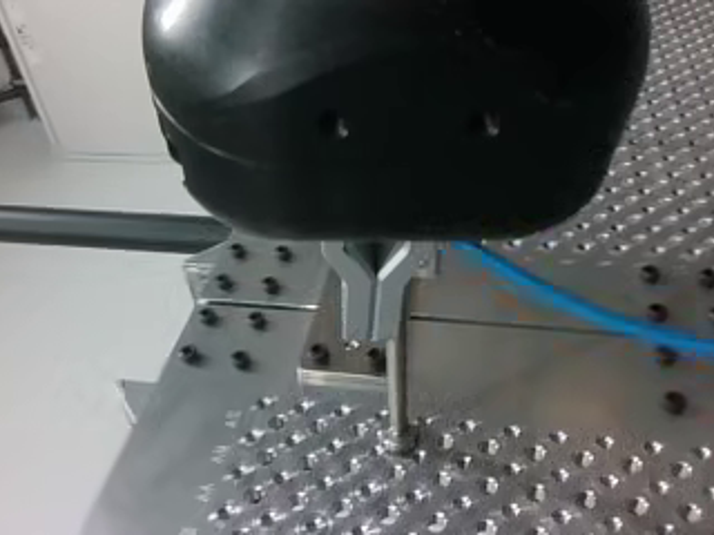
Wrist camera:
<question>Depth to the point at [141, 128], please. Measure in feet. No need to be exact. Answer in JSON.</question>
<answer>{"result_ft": 6}</answer>
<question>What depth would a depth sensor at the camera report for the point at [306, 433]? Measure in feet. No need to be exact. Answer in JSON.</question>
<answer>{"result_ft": 1}</answer>
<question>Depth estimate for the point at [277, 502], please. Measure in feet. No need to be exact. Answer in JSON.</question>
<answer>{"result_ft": 1}</answer>
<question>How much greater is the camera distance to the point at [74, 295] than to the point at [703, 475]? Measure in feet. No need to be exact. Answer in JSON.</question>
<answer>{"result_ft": 4}</answer>
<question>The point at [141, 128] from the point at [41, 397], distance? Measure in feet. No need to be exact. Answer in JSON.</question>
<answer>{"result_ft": 3}</answer>
